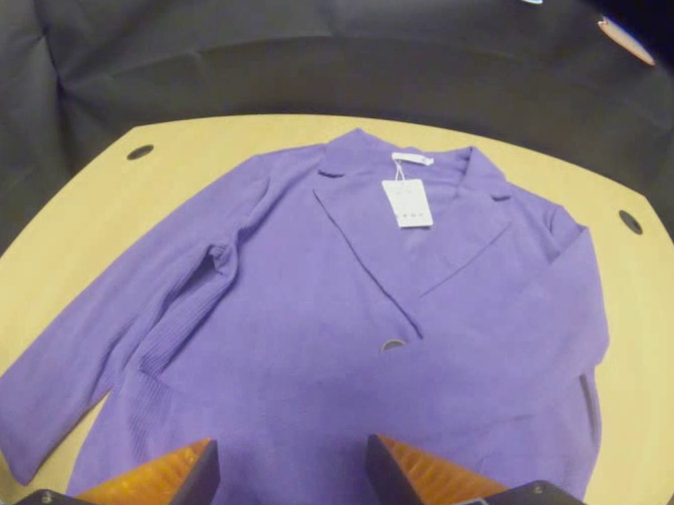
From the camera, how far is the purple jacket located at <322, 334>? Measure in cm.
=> 22.8 cm
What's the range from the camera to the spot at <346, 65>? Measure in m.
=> 0.470 m
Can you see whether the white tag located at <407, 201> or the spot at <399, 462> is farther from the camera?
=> the white tag located at <407, 201>
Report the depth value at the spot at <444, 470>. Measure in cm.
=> 9.3 cm
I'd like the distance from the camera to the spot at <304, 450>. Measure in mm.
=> 157 mm
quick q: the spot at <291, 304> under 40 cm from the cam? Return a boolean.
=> true
